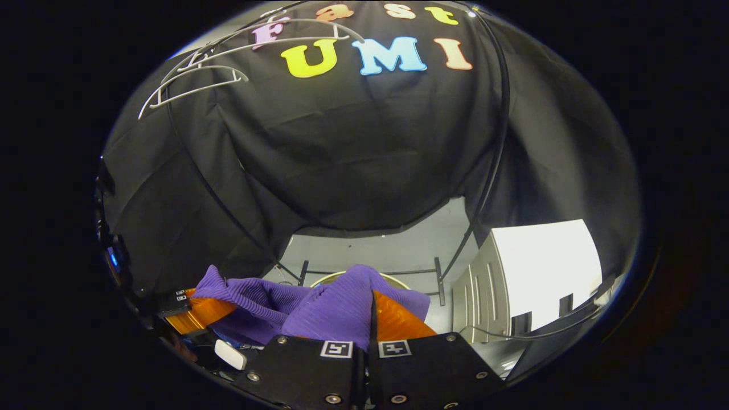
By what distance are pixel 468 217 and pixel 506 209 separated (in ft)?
1.29

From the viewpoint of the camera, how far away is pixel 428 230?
52.42 inches

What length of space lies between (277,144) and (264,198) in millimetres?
452

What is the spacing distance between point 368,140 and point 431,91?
0.53 metres

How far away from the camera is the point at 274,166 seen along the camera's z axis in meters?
1.10

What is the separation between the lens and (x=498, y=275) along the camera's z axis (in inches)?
15.43

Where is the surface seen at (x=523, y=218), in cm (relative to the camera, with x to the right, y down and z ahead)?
(89.6, 5.7, 75.7)

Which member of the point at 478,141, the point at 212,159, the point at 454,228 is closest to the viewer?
the point at 212,159

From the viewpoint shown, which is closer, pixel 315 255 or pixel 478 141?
pixel 478 141

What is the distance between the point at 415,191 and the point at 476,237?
61.8 centimetres

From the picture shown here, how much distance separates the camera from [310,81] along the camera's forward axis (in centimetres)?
77.8

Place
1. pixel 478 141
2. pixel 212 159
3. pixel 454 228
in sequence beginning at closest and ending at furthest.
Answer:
pixel 212 159
pixel 478 141
pixel 454 228

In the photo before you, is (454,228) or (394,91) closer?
(394,91)

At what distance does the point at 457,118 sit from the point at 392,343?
1.26m

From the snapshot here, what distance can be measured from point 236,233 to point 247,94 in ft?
3.33

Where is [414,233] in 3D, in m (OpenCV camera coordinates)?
(0.371, 0.208, 1.342)

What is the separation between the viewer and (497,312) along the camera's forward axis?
32.8cm

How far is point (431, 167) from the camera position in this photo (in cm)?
113.7

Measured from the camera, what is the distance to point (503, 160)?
894 mm

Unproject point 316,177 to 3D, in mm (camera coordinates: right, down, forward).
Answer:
(-320, -241, 1169)

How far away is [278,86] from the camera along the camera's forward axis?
30.02 inches

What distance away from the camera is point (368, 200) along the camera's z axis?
4.244 feet

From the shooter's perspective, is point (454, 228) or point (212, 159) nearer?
point (212, 159)
